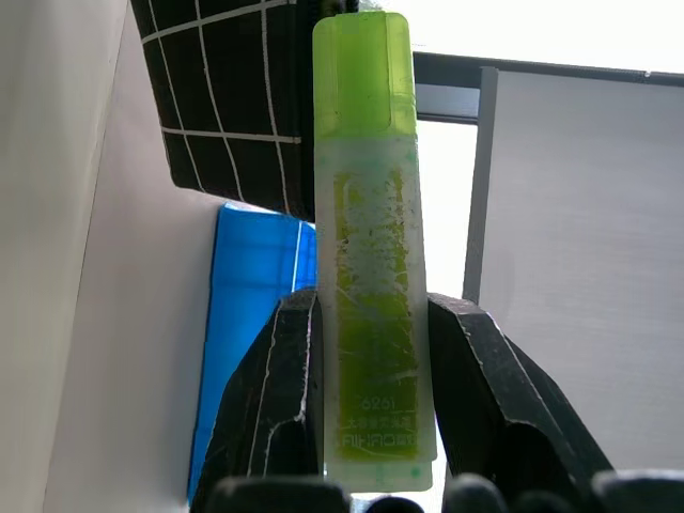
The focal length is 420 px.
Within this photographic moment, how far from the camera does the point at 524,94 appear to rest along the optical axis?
0.880m

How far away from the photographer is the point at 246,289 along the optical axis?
1.226 ft

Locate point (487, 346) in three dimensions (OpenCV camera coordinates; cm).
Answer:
(2.5, 1.5, 7.1)

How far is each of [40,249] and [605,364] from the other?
0.953 meters

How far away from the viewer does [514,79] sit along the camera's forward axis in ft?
2.902

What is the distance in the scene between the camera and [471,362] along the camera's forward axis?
0.222ft

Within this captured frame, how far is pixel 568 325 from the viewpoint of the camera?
839 millimetres

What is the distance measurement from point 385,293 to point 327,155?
3.4 cm

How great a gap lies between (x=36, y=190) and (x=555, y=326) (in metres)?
0.890

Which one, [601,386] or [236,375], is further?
[601,386]

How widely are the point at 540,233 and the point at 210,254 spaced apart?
27.87 inches

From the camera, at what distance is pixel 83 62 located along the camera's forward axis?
0.189 metres

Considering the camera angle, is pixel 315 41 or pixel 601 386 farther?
pixel 601 386

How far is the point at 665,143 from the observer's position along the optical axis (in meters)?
0.854

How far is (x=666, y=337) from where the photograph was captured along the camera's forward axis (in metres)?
0.826

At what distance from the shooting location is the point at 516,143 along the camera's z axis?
873mm

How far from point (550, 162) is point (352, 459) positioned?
0.925 meters

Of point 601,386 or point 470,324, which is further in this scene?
point 601,386

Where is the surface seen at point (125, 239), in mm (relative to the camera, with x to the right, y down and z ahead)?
(-119, -9, 236)

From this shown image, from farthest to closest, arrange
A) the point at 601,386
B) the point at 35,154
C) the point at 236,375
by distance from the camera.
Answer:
the point at 601,386 > the point at 35,154 > the point at 236,375

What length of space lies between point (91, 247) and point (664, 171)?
103.2cm

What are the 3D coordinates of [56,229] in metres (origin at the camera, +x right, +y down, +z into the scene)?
(-0.121, -0.012, 0.181)

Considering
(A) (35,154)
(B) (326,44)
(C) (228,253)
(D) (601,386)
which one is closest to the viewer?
(B) (326,44)
